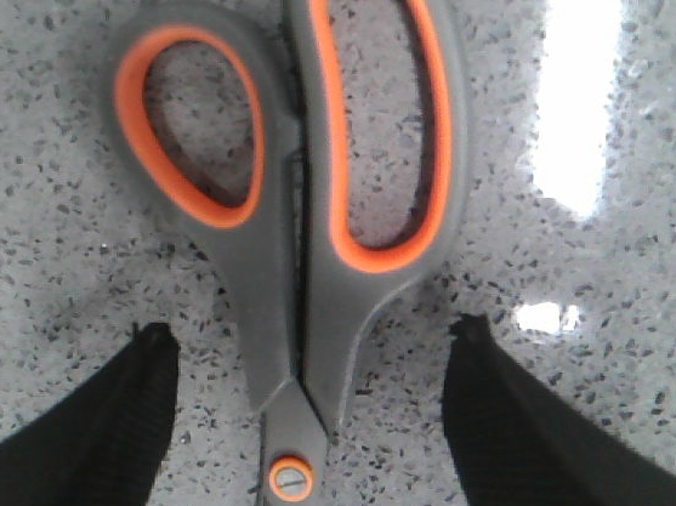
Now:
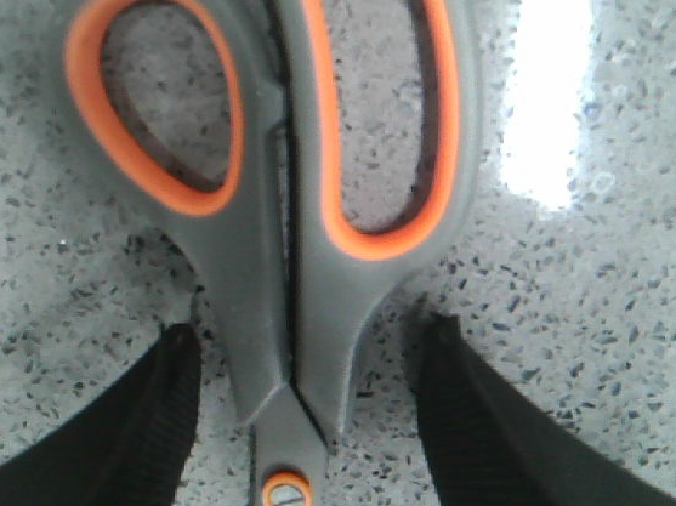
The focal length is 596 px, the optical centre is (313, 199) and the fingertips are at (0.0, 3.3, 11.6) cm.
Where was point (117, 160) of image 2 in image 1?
[152, 176]
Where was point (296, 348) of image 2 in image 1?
[304, 348]
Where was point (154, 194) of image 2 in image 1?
[184, 207]
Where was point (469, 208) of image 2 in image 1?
[458, 230]
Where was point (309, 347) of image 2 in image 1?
[314, 348]
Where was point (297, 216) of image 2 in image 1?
[308, 231]
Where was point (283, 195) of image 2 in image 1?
[297, 212]
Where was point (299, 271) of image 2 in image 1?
[308, 279]
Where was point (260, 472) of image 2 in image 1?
[268, 456]
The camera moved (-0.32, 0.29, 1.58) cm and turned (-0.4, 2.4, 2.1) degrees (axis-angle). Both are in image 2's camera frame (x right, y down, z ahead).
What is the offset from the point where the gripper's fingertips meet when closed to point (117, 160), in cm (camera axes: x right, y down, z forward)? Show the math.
In image 1: (152, 176)
Lens distortion: small
Corrected for the turn = (152, 176) rotated by (0.4, -2.4, -2.1) degrees = (124, 178)
Parallax in y = 178 - 160 = 18 px
Pixels from centre = 178 - 199 = -21 px
Depth = (focal length * move down - pixels from centre * move ahead) / parallax = (596 * 0.29 - (-21) * 1.58) / 18 = (172.84 - (-33.18)) / 18 = 206.02 / 18 = 11.4 cm
Right of the camera = (x - centre x) * depth / focal length = (117 - 313) * 11.4 / 596 = -3.7 cm
Down from the camera = (y - centre y) * depth / focal length = (160 - 199) * 11.4 / 596 = -0.7 cm
Offset = (right, down, depth) - fingertips = (-3.7, -0.7, 11.4) - (0.0, 3.3, 11.6) = (-3.7, -4.0, -0.2) cm
Between the fingers? no
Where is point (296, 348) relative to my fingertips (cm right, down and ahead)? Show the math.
In image 1: (304, 348)
Lens distortion: small
Corrected for the turn = (304, 348) rotated by (0.4, -2.4, -2.1) degrees = (284, 344)
Parallax in x = 284 - 296 = -12 px
Pixels from centre = 284 - 313 = -29 px
Depth = (focal length * move right - pixels from centre * move ahead) / parallax = (596 * (-0.32) - (-29) * 1.58) / (-12) = (-190.72 - (-45.82)) / (-12) = -144.9 / (-12) = 12.1 cm
Right of the camera = (x - centre x) * depth / focal length = (296 - 313) * 12.1 / 596 = -0.3 cm
Down from the camera = (y - centre y) * depth / focal length = (348 - 199) * 12.1 / 596 = 3.0 cm
Offset = (right, down, depth) - fingertips = (-0.3, 3.0, 12.1) - (0.0, 3.3, 11.6) = (-0.3, -0.3, 0.5) cm
Between the fingers? maybe
